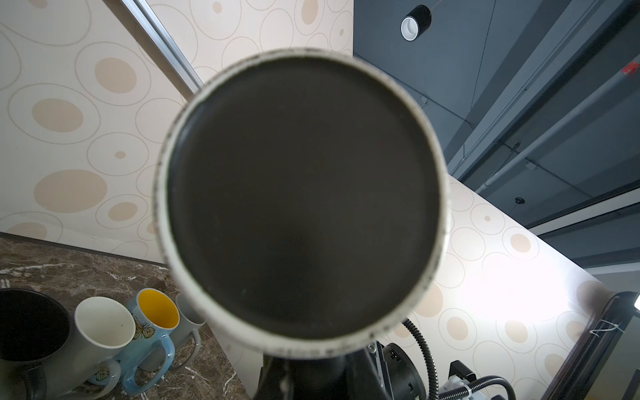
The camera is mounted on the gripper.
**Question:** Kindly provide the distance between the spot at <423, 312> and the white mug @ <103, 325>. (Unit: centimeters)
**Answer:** 75.9 centimeters

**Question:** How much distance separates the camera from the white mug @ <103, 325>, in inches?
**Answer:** 13.3 inches

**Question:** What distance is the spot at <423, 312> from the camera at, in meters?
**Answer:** 0.695 meters

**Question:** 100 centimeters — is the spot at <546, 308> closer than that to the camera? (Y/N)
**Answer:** Y

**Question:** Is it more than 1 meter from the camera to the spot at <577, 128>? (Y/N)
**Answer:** Y

